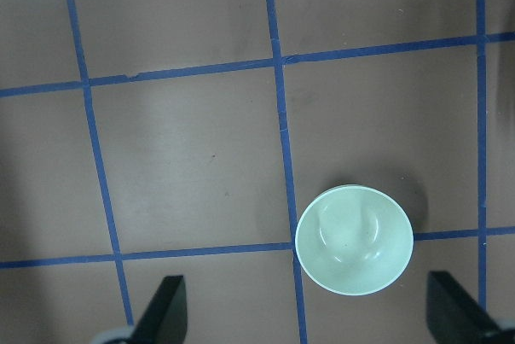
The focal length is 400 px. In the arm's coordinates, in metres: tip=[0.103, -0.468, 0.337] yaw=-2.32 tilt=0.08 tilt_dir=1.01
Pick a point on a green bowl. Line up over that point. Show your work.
Green bowl: at (353, 233)
Where the gripper would land: (305, 150)
Offset right in the image ≈ 0.059 m
Offset up in the image ≈ -0.109 m
Image right, in the arm's axes = (cos(yaw), sin(yaw)) = (cos(-2.32), sin(-2.32)) = (-0.681, -0.732)
Image up, in the arm's axes = (-sin(yaw), cos(yaw)) = (0.732, -0.681)
Move = offset right × image right + offset up × image up = 0.059 × (-0.681, -0.732) + (-0.109) × (0.732, -0.681) = (-0.120, 0.031) m
Goal = tip + move = (0.103, -0.468) + (-0.120, 0.031) = (-0.017, -0.437) m
Length of the move = √((-0.120)² + 0.031²) = 0.124 m
Lined up before moving (within 0.02 m)? 0.124 ≥ 0.02, so no
